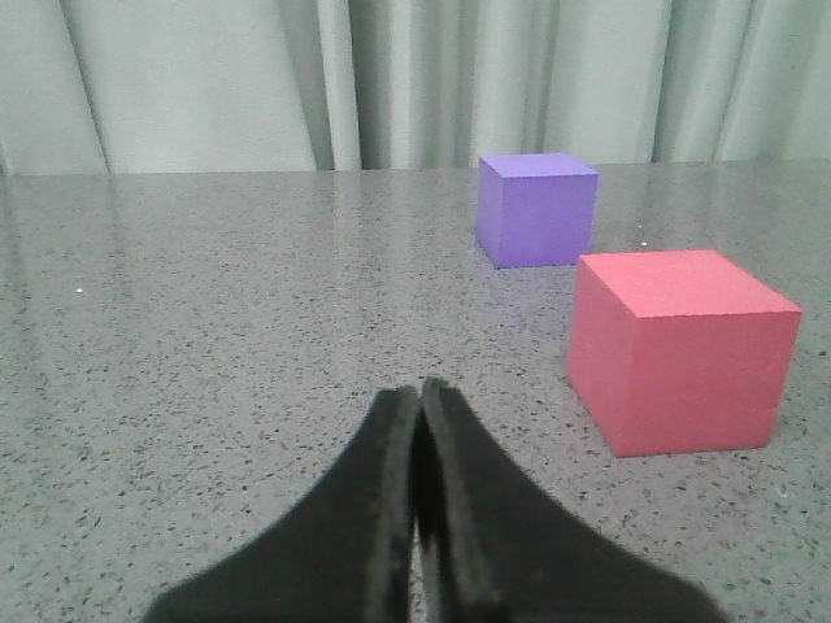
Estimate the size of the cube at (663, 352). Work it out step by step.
Physical span ≈ 8.7 cm
Opposite edges: (567, 356), (792, 348)
Span in the image = sqrt((792 - 567)^2 + (356 - 348)^2) = 225 px
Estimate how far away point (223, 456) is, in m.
0.239
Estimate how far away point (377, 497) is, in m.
0.078
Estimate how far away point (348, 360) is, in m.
0.303
